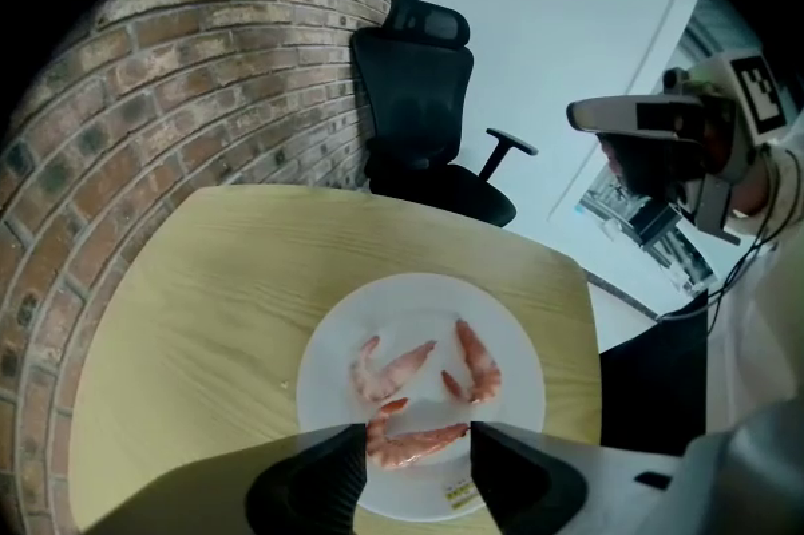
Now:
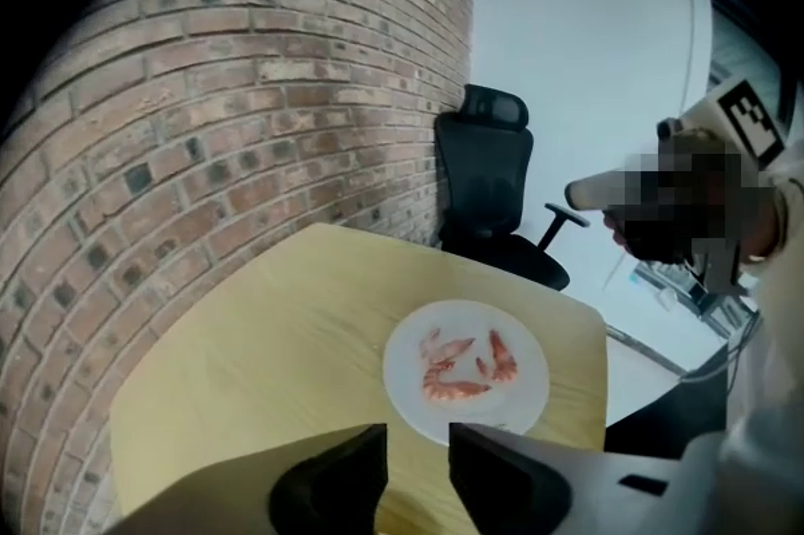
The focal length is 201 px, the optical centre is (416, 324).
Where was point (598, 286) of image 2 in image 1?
[543, 217]
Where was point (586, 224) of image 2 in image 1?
[534, 151]
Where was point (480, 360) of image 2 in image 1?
[448, 372]
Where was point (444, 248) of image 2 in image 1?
[374, 187]
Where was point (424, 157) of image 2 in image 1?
[338, 80]
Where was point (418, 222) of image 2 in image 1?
[337, 159]
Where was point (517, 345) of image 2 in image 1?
[492, 336]
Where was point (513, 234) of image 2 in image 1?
[451, 164]
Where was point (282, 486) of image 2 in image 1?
on the gripper
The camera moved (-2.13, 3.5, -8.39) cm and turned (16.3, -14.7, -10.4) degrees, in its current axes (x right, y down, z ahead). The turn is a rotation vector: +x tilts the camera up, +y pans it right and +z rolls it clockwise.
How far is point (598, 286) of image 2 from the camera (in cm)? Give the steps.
In image 1: (543, 217)
Lens distortion: too large to triangulate
Depth by eye ~ 101.2 cm
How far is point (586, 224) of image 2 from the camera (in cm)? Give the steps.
In image 1: (534, 151)
Lens distortion: too large to triangulate
Depth by eye ~ 66.1 cm
